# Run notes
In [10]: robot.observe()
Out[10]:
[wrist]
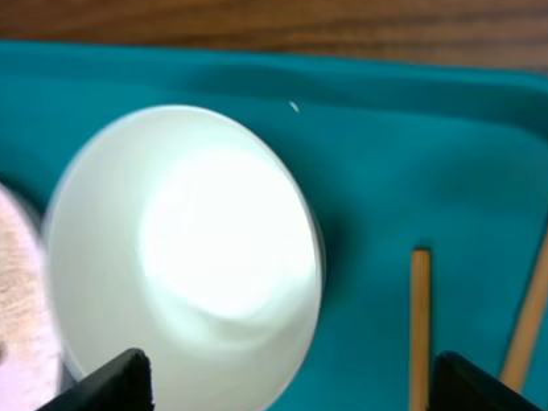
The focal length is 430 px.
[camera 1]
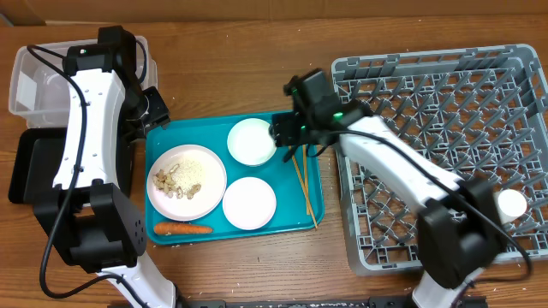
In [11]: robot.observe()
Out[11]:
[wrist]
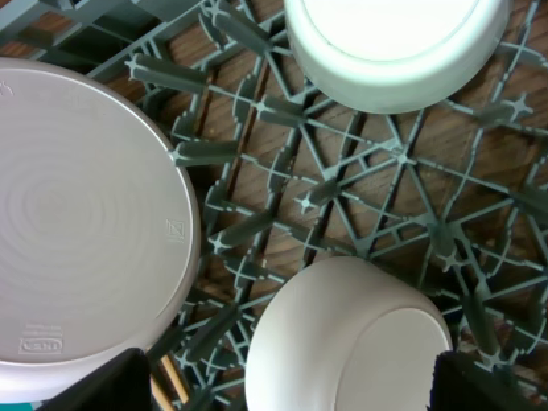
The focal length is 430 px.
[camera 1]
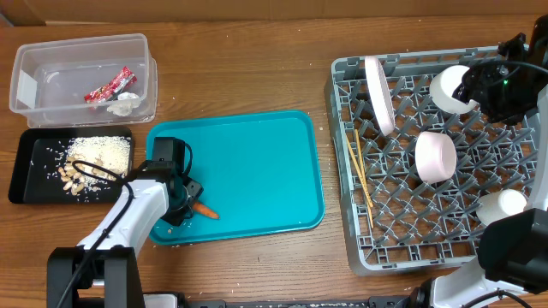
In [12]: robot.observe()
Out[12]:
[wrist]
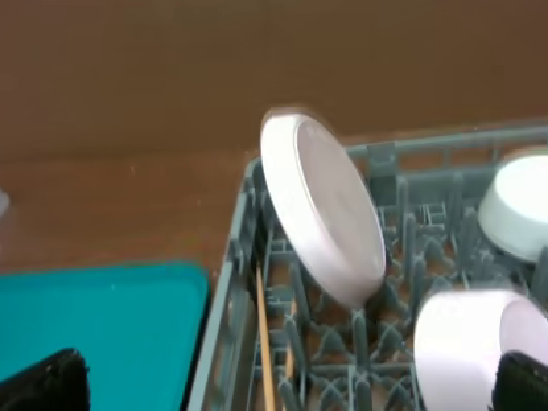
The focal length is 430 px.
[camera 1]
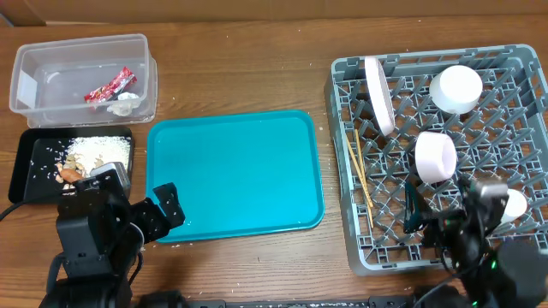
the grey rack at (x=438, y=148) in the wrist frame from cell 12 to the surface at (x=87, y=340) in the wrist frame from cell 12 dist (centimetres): 43.0
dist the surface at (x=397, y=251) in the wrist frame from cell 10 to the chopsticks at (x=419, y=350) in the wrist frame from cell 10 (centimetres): 4.0
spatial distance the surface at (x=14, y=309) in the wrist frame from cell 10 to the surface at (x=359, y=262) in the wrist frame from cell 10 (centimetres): 20.1
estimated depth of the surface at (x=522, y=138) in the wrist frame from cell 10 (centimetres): 15.6
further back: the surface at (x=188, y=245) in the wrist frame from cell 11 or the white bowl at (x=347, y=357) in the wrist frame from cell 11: surface at (x=188, y=245) in the wrist frame from cell 11
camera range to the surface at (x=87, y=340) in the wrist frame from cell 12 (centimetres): 46.2
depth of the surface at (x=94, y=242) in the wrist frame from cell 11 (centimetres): 22.7
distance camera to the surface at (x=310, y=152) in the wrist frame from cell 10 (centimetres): 18.9
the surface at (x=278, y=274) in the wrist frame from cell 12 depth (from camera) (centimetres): 48.5
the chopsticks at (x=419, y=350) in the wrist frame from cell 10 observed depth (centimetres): 16.6
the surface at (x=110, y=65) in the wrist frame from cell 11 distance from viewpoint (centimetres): 31.6
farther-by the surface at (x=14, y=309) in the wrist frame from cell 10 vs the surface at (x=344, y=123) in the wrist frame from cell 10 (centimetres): 6.4
